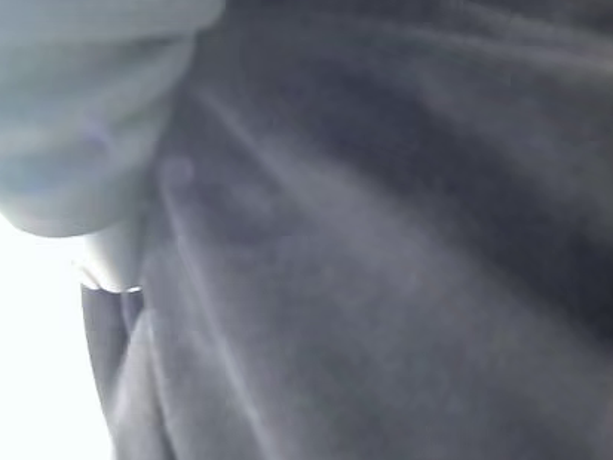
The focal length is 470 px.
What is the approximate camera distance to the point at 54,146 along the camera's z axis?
0.250 ft

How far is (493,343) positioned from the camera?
0.206 ft

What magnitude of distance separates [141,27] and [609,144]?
0.070m

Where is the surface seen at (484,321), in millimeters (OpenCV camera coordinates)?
(24, 12, 65)

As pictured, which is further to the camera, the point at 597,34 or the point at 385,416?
the point at 597,34

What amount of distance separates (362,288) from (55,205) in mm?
56

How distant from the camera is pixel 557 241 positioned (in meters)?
0.068

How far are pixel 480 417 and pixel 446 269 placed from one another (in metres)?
0.021

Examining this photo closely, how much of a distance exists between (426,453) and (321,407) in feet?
0.049

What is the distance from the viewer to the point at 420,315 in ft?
0.221

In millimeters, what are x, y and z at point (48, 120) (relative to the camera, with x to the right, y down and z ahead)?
(-40, -17, 72)

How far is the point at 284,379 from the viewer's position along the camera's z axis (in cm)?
6.9

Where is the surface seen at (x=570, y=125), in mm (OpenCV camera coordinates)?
(40, -16, 72)

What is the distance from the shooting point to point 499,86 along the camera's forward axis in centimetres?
7.8

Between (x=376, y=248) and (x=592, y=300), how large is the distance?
1.17 inches

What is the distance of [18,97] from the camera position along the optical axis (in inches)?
2.69

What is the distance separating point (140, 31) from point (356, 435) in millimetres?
65

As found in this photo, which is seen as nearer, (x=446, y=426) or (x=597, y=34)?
(x=446, y=426)

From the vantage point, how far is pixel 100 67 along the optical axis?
0.070 m

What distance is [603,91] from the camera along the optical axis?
72 millimetres
